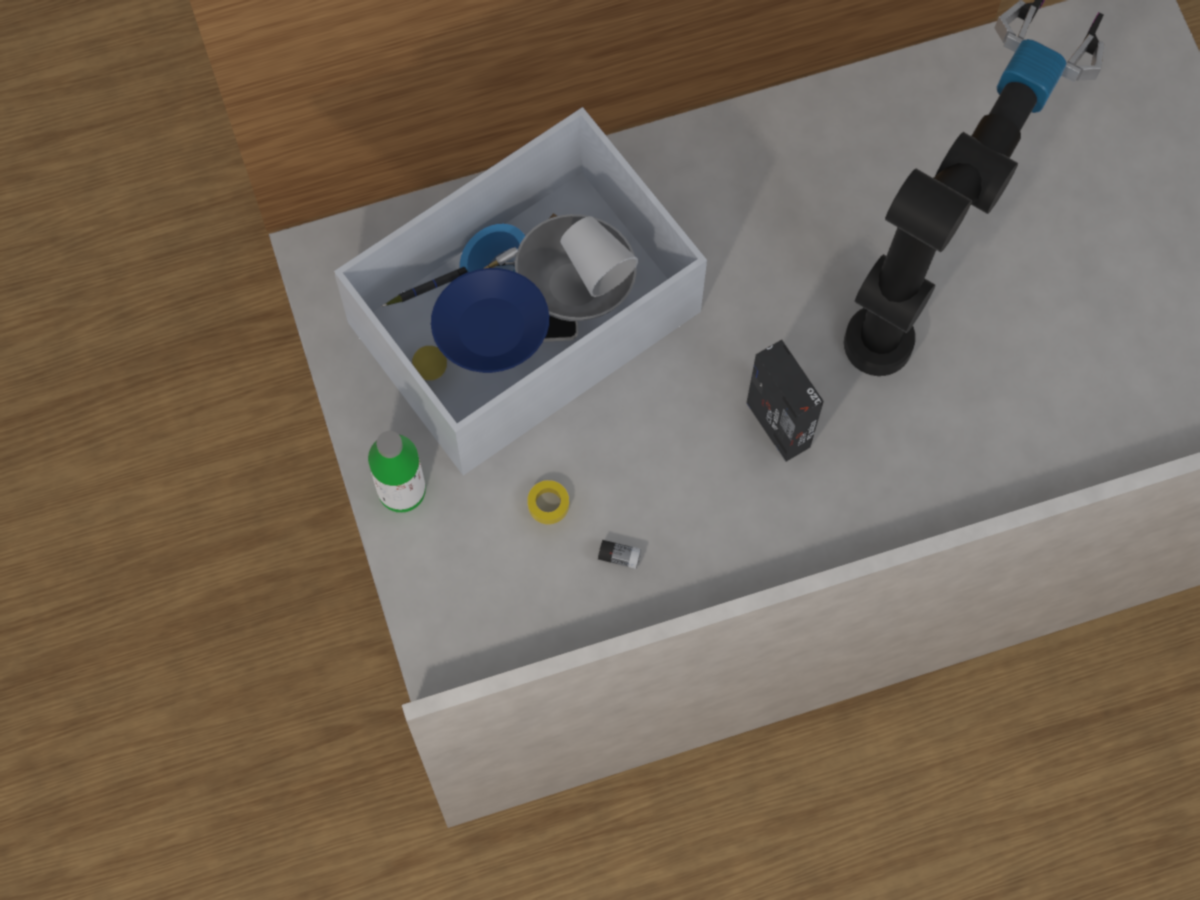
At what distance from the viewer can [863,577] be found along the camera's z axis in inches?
107.22

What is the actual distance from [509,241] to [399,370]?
251 mm

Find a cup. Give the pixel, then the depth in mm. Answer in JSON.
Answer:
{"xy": [597, 256], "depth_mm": 2775}

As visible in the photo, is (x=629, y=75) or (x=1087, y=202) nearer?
(x=1087, y=202)

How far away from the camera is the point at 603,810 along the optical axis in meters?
3.43

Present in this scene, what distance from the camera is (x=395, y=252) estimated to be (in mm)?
2817

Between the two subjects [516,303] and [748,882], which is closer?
[516,303]

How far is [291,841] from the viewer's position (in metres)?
3.41

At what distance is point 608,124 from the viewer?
3769 mm

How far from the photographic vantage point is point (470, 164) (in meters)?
3.74

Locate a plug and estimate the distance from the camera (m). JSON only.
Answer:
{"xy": [503, 257], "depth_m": 2.820}

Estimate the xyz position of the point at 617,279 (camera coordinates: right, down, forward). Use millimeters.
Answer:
(22, -215, 2834)

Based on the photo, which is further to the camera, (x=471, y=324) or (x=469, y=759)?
(x=469, y=759)

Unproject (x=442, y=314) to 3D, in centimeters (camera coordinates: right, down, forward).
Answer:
(-19.6, -16.8, 278.9)

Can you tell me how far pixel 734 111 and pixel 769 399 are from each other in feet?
1.53

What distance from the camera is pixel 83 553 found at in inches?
139.93

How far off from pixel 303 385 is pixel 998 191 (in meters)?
1.43

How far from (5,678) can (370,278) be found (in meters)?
1.08

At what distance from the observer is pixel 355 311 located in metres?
2.81
